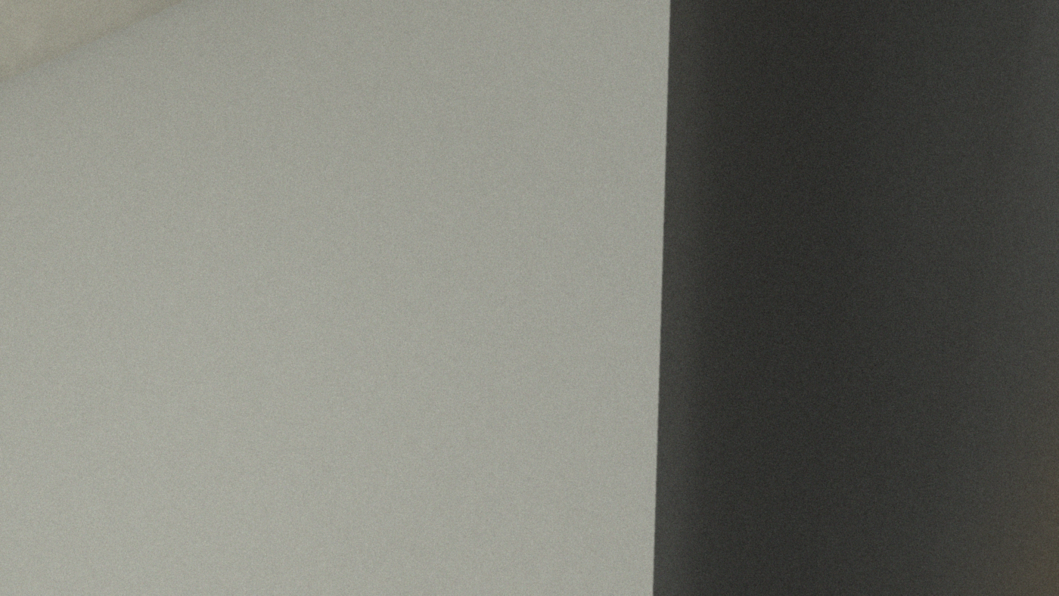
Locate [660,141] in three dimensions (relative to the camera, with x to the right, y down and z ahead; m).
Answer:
(0.242, -0.288, 2.681)

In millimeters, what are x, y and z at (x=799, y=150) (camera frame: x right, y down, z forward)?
(26, -14, 138)

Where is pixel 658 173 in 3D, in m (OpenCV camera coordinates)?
(0.230, -0.222, 2.589)

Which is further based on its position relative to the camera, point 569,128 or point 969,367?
point 569,128

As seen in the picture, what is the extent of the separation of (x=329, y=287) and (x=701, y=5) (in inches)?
85.79

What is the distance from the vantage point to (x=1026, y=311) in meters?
0.138

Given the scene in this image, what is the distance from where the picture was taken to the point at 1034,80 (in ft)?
0.407

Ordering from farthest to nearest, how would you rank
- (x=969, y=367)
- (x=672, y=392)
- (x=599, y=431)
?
(x=599, y=431), (x=672, y=392), (x=969, y=367)

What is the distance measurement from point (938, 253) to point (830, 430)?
0.025 m

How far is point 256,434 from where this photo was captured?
6.608 feet

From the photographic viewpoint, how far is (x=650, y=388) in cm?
210.5

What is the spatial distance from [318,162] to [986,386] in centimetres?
251.2

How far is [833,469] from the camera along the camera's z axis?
0.154 meters

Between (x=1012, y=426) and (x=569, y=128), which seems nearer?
(x=1012, y=426)

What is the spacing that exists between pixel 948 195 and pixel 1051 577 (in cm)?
5.1

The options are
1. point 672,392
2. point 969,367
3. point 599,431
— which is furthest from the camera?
point 599,431

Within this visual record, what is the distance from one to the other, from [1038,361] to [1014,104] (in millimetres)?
29

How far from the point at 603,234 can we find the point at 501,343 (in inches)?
13.44

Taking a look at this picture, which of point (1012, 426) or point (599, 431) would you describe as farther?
point (599, 431)

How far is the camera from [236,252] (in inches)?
93.42

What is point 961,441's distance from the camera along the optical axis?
146mm

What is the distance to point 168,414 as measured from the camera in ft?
6.716

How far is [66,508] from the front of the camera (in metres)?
1.893
